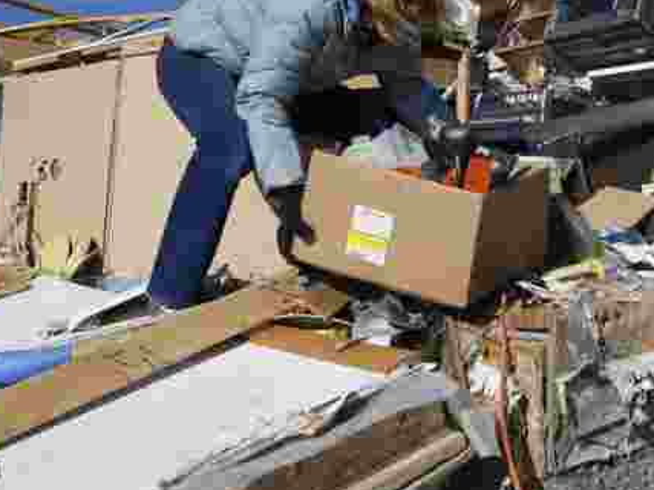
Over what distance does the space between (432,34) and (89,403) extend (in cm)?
159

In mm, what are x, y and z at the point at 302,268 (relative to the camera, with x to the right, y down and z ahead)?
(-81, 89, 3074)

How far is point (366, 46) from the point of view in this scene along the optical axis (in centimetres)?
286

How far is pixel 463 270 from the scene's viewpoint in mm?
2361

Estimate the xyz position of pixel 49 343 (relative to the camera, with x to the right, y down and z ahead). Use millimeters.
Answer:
(-922, 333, 2860)

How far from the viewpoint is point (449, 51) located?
4.51 metres

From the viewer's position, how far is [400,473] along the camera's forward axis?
6.90ft

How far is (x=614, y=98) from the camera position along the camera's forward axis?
8.46 m

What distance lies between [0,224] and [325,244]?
141 inches

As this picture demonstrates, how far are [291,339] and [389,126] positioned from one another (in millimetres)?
1011

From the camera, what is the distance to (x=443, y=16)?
271cm

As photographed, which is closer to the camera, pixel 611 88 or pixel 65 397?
pixel 65 397

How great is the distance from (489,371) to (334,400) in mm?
505

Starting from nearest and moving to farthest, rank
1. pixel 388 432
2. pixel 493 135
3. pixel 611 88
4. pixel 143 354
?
pixel 388 432 → pixel 143 354 → pixel 493 135 → pixel 611 88

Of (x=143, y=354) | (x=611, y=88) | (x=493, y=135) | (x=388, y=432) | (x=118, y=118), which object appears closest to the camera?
(x=388, y=432)

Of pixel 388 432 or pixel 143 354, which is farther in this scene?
pixel 143 354

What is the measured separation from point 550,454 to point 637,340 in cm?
52

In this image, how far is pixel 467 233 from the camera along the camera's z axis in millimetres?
2330

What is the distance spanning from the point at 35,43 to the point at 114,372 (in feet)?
19.2

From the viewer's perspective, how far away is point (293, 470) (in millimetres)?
1908

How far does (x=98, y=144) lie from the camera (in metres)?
4.66

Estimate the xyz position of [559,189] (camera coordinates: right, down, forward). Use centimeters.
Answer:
(97, -23, 324)

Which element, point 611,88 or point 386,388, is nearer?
point 386,388
